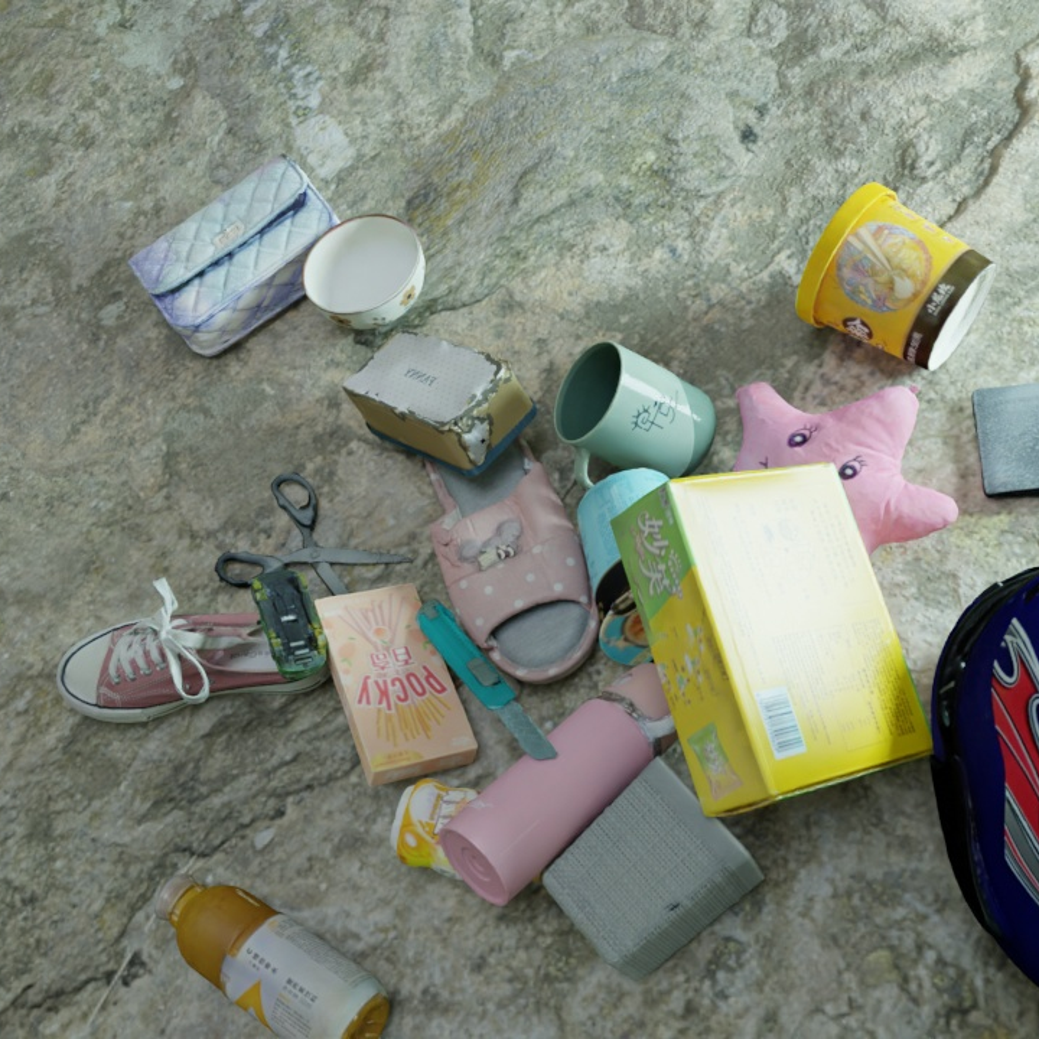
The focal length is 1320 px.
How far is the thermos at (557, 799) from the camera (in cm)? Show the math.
Edges: (461, 879), (660, 680)
True size across the line of sight ≈ 19.1 cm
Apparent size = sqrt((660 - 461)^2 + (879 - 680)^2) = 281 px
Depth = focal length * true size / apparent size = 1320 * 19.1 / 281 = 89.7 cm
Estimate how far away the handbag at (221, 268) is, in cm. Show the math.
Edges: (163, 318), (328, 203)
True size across the line of sight ≈ 19.2 cm
Apparent size = sqrt((328 - 163)^2 + (318 - 203)^2) = 201 px
Depth = focal length * true size / apparent size = 1320 * 19.2 / 201 = 126.1 cm
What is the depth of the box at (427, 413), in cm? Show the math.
Edges: (361, 368), (518, 437)
True size across the line of sight ≈ 14.3 cm
Apparent size = sqrt((518 - 361)^2 + (437 - 368)^2) = 171 px
Depth = focal length * true size / apparent size = 1320 * 14.3 / 171 = 110.4 cm
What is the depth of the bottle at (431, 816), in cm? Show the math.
Edges: (440, 781), (418, 868)
True size across the line of sight ≈ 6.4 cm
Apparent size = sqrt((440 - 418)^2 + (868 - 781)^2) = 90 px
Depth = focal length * true size / apparent size = 1320 * 6.4 / 90 = 93.9 cm
